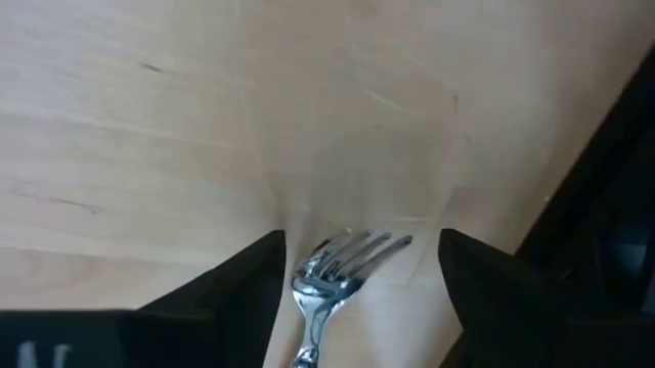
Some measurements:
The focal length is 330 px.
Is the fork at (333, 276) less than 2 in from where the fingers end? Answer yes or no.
yes

